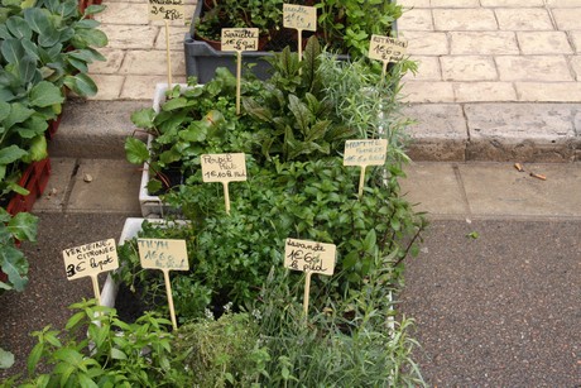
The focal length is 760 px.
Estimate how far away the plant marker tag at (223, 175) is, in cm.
282.4
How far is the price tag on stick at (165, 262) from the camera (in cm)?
257.6
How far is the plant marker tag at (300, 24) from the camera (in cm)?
360.0
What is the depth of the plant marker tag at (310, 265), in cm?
252.5
